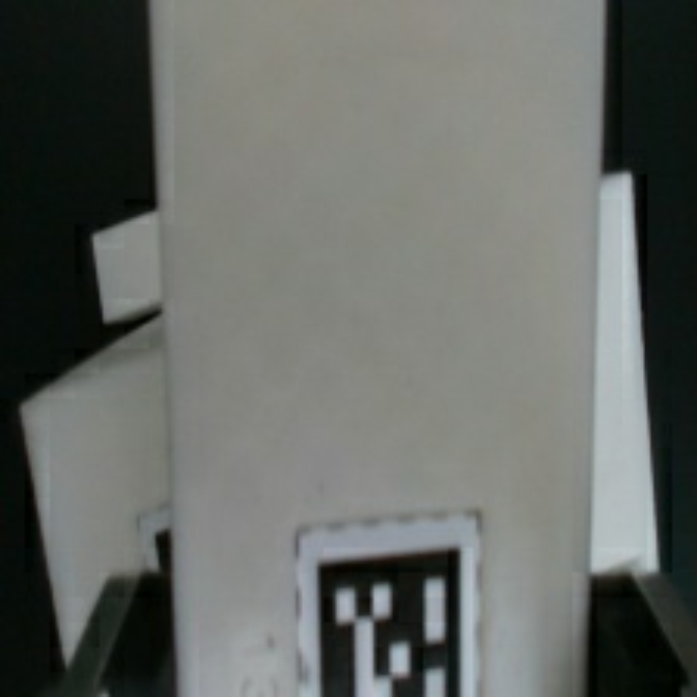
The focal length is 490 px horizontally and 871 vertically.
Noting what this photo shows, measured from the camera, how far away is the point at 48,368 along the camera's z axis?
0.208 meters

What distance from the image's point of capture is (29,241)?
207 mm

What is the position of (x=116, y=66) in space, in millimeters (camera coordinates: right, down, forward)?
(-100, -65, 208)

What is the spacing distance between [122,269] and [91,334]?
0.024 metres

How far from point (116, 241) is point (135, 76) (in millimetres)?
42

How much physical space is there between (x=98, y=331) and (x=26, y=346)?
0.031 m

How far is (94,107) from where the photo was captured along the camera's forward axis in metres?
0.208

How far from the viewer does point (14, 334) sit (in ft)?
0.679

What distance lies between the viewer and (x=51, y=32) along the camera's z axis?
0.678 feet

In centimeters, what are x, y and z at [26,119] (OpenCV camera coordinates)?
(-13.7, -5.3, 20.7)

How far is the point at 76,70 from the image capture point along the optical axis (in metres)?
0.207

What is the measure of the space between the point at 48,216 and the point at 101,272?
0.033 m

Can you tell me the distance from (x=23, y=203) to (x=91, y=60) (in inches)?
1.75

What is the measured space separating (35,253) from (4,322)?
21 millimetres

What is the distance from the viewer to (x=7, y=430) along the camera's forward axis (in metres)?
0.208

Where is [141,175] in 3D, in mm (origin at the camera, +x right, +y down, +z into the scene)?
(-89, -39, 207)

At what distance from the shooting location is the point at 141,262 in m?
0.197

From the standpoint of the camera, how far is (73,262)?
0.681 feet
